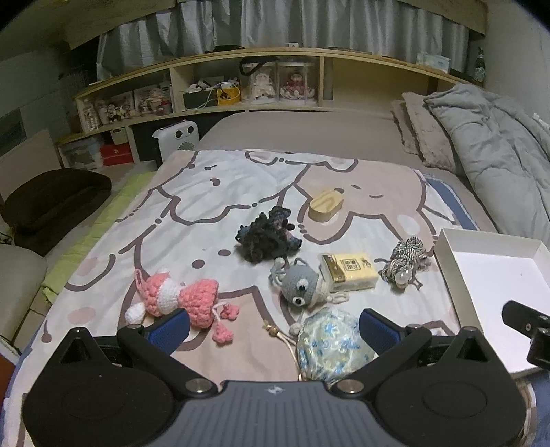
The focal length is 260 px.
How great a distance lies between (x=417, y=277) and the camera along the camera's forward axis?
365 millimetres

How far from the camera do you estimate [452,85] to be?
0.855 metres

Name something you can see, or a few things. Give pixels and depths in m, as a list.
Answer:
- floral drawstring pouch [331,340]: 0.263 m
- bed blanket [206,192]: 0.530 m

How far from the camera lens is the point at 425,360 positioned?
80 mm

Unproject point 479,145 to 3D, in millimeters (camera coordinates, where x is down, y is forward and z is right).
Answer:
(-319, 546, 622)

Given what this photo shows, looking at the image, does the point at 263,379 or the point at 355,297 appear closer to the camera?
the point at 263,379

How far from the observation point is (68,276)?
1.705 feet

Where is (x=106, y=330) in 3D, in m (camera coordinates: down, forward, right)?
(0.104, 0.268, -0.218)

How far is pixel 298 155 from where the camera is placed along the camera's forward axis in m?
0.657

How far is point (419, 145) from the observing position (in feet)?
2.406

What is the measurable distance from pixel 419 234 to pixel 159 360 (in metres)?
0.487

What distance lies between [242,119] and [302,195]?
636 millimetres

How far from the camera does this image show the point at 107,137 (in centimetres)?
123.2

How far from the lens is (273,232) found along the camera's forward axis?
354 millimetres

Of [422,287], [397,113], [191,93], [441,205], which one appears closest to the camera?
[422,287]

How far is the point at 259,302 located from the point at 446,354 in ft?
0.900

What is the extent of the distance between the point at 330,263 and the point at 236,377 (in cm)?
19.8

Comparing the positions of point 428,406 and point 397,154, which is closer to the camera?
point 428,406
